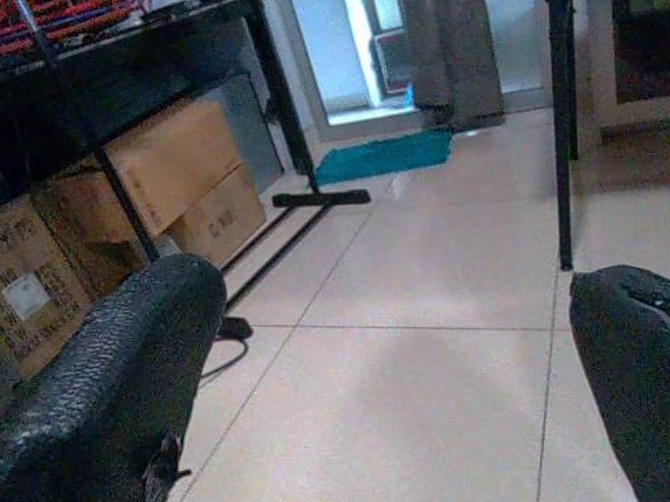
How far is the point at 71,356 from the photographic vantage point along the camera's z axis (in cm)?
6.5

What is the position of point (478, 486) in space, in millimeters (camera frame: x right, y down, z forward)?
(208, 341, 802)

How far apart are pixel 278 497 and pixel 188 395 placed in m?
0.88

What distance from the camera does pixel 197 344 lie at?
86 millimetres

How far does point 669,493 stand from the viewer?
2.85 inches

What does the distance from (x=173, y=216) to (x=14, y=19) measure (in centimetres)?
54.4

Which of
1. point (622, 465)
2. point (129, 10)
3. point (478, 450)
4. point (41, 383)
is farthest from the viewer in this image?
point (129, 10)

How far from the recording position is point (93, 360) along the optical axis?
64 millimetres

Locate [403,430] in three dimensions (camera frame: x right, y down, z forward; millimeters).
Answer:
(113, 296, 921)

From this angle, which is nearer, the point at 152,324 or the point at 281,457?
the point at 152,324

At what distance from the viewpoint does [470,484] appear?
807 millimetres

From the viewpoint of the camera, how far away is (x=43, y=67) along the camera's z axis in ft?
3.66

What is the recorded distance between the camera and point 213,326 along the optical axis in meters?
0.09

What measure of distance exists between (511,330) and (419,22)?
1.12 m

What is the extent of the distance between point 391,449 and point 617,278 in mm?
876

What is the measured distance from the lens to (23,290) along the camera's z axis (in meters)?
1.38

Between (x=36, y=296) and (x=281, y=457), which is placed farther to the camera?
(x=36, y=296)

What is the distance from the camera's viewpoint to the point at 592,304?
8.6 centimetres

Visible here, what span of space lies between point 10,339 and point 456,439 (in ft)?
3.52

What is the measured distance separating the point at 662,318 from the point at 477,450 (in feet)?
2.79

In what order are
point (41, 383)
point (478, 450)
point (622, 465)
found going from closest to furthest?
point (41, 383) → point (622, 465) → point (478, 450)

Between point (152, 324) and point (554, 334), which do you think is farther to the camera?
point (554, 334)

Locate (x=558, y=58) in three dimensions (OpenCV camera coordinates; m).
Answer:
(0.384, -0.332, 0.943)
